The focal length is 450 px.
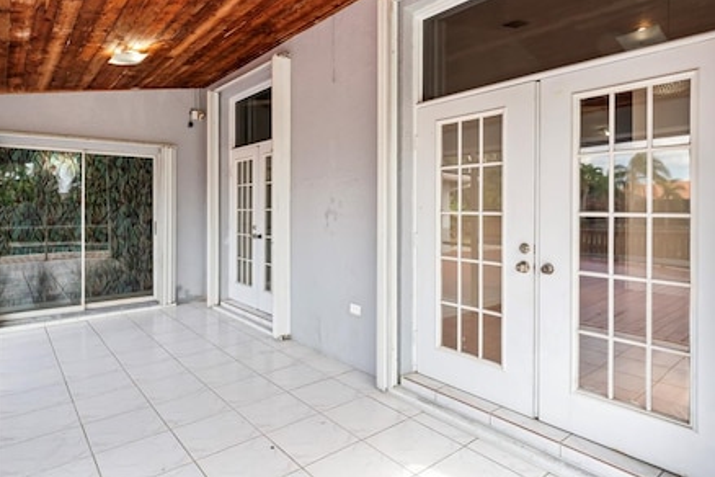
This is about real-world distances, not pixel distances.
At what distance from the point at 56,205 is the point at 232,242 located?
2.05m

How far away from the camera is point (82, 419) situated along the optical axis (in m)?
2.83

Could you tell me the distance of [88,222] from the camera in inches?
210

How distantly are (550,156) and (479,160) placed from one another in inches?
18.6

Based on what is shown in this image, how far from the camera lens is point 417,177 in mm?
3264

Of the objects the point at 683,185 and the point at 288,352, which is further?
the point at 288,352

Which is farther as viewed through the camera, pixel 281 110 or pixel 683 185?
pixel 281 110

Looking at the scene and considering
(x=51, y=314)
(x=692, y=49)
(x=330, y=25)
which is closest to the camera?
(x=692, y=49)

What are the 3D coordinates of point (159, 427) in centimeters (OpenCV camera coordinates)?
(-119, 112, 275)

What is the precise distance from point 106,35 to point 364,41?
201 centimetres

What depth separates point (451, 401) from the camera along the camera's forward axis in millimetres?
2988

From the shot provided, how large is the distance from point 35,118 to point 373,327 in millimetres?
4387

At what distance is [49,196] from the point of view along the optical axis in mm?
5065

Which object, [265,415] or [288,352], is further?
[288,352]

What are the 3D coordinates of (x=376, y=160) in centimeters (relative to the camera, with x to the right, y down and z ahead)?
(14, -60, 343)

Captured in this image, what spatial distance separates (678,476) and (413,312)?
1659mm

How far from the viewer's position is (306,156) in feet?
13.7

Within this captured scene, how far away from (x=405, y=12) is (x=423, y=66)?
394mm

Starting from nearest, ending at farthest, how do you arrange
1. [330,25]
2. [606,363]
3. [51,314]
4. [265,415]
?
[606,363] < [265,415] < [330,25] < [51,314]

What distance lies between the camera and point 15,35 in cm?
309

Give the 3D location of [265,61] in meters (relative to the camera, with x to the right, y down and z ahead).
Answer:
(-0.98, -1.87, 4.64)

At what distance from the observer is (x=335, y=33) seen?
12.3 ft

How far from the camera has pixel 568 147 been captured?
8.12 feet
